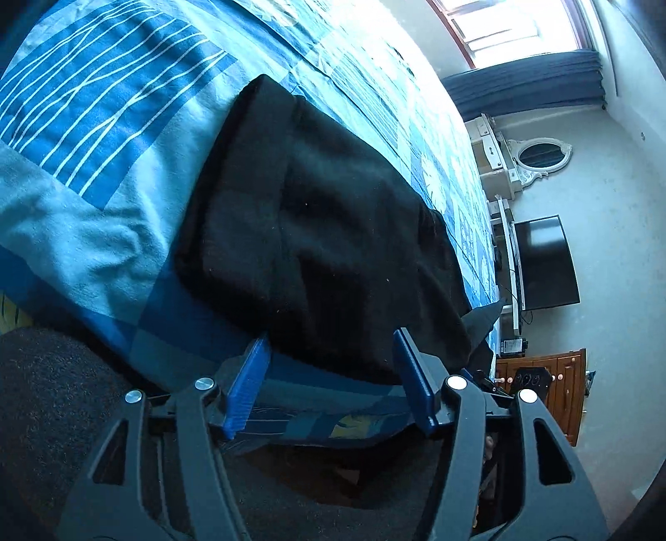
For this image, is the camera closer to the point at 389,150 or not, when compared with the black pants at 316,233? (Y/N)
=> N.
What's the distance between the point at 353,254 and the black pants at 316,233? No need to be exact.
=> Roughly 0.03m.
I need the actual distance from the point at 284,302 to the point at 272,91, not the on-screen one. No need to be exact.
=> Roughly 0.13m.
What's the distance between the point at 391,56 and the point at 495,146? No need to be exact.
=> Roughly 2.38m.
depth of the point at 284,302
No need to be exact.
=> Roughly 0.12m.
